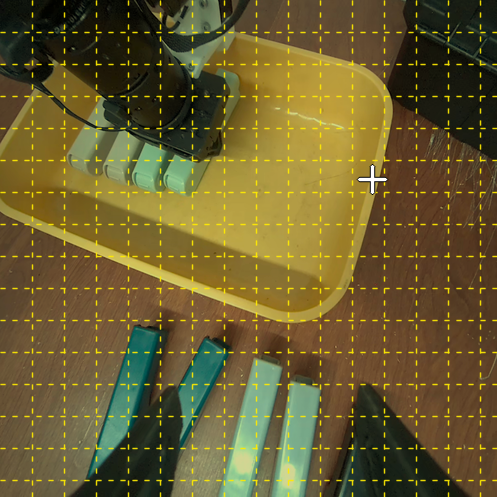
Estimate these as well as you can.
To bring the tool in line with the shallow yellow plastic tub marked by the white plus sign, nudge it right.
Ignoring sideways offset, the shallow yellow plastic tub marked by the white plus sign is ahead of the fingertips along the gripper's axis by 0.181 m.
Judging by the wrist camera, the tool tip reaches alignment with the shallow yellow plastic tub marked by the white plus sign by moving up.
